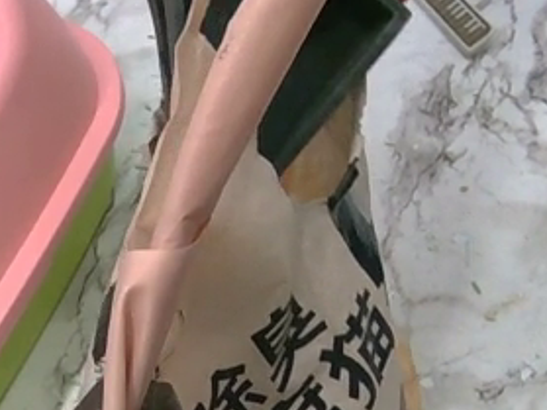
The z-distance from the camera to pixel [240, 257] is 0.169 m.
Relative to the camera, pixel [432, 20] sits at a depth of 0.508 m.
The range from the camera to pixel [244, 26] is 0.127 m.
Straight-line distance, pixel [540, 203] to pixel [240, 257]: 0.299 m.
